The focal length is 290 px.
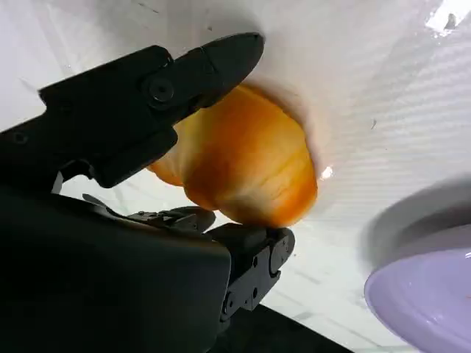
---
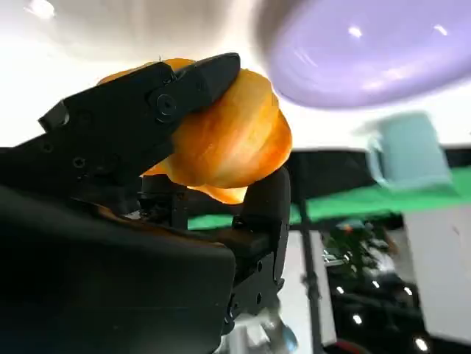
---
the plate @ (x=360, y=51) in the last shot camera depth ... 23.1 cm
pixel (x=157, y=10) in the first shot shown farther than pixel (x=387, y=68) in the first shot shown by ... 2.4 cm
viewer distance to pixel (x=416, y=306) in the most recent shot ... 410.8 cm
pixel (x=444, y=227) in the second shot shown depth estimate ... 222.6 cm
